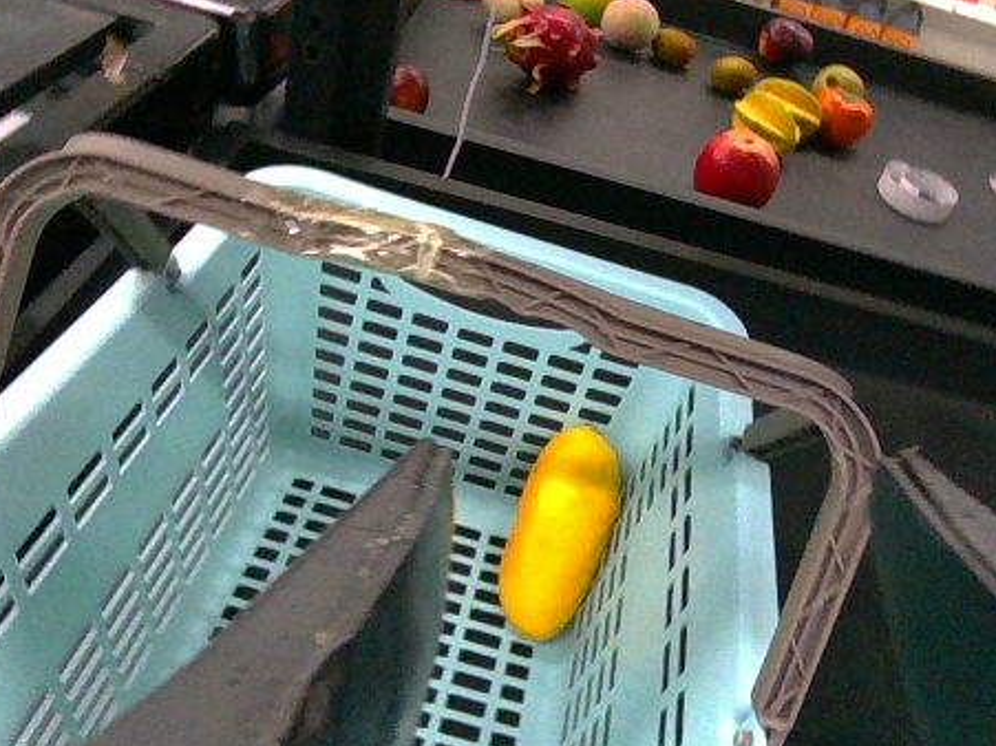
Between the yellow-orange mango and the taped handle, the object deeper in the scene is the yellow-orange mango.
The yellow-orange mango measures 0.06 metres across.
The estimate for the length of the yellow-orange mango is 0.12 metres.
The range from the camera to the basket is 0.42 metres.
